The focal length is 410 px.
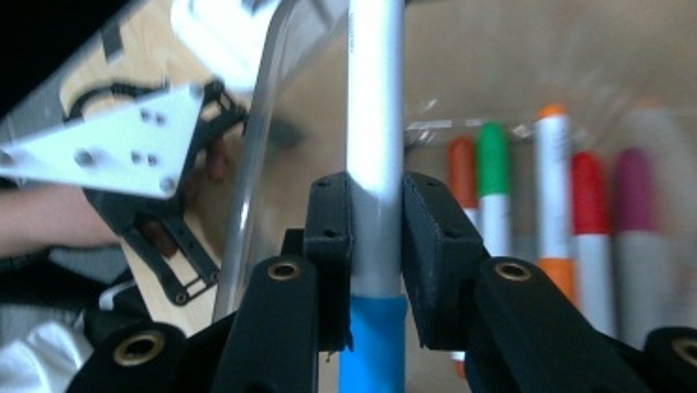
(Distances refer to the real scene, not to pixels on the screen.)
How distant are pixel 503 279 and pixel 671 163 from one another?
0.22 meters

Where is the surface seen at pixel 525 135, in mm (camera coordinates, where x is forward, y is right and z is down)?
(254, 109, -38)

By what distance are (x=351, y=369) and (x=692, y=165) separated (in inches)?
9.13

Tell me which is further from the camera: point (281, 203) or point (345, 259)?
point (281, 203)

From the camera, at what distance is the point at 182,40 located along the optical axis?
379mm

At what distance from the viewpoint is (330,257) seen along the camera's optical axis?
0.08 meters

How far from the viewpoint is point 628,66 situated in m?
0.25

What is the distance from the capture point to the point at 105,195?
0.22 metres

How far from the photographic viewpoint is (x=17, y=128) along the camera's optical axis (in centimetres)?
126.8

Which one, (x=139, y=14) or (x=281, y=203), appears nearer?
(x=281, y=203)

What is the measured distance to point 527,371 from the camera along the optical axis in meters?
0.05

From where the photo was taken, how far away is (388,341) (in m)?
0.09

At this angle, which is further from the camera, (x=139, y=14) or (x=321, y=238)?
(x=139, y=14)

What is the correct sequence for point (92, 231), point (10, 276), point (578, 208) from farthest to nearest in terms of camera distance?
point (10, 276)
point (92, 231)
point (578, 208)

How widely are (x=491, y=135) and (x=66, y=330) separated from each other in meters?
0.38

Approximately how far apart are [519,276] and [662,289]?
19.3cm

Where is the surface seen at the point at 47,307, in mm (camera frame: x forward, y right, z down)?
(490, -372, 138)

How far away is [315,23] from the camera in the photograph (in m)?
0.18

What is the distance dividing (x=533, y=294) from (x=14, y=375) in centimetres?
41.3

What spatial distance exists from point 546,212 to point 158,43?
1.224 feet

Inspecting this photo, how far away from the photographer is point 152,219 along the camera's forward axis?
0.772 feet

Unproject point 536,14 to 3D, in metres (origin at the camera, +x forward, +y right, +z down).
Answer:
(0.274, 0.126, -0.123)

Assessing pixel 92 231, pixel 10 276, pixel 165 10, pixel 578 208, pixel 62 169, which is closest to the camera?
pixel 62 169
